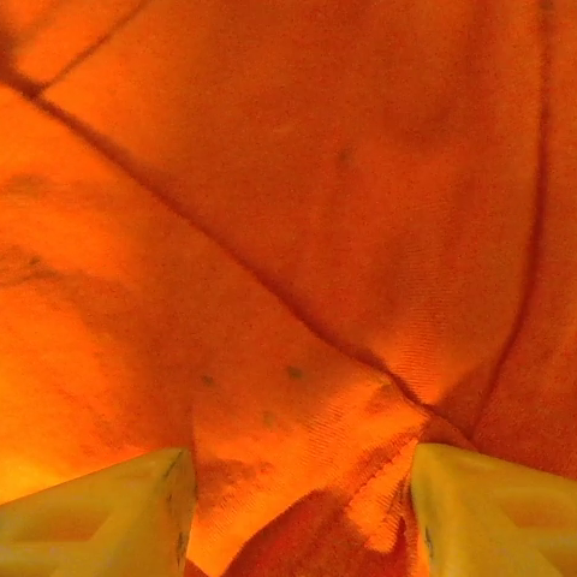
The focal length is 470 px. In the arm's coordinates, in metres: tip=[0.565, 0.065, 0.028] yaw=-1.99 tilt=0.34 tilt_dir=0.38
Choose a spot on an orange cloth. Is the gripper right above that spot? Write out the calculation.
Orange cloth: pixel (319, 409)
Where the gripper would land: (304, 466)
Offset right in the image ~ 0.003 m
Offset up in the image ~ 0.011 m
Image right, in the arm's axes = (cos(yaw), sin(yaw)) = (cos(-1.99), sin(-1.99)) = (-0.407, -0.913)
Image up, in the arm's axes = (-sin(yaw), cos(yaw)) = (0.913, -0.407)
Move = offset right * image right + offset up * image up = 0.003 * (-0.407, -0.913) + 0.011 * (0.913, -0.407) = (0.009, -0.007) m
Goal = tip + move = (0.565, 0.065) + (0.009, -0.007) = (0.574, 0.058) m
Distance to move = sqrt(0.009**2 + (-0.007)**2) = 0.011 m
Lined up (within 0.02 m)? 0.011 < 0.02, so yes
